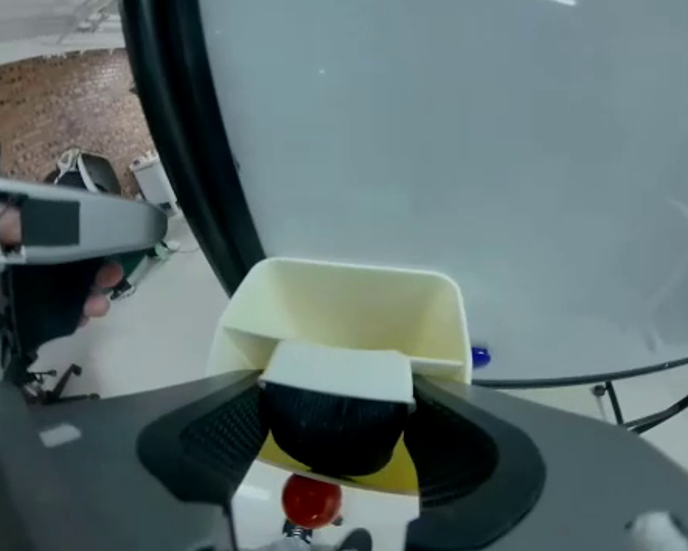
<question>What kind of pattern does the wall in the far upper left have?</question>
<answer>A brick pattern</answer>
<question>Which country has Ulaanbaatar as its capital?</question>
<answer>Mongolia</answer>
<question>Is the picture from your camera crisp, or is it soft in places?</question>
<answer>It is somewhat soft and blurry, especially around the gripper and the edges of the view.</answer>
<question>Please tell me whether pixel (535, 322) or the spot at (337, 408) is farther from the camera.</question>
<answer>pixel (535, 322)</answer>
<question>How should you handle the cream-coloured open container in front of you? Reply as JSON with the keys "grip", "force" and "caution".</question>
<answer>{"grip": "pinch one of the container's walls at the rim", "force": "gentle but firm", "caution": "keep it upright in case there is something inside"}</answer>
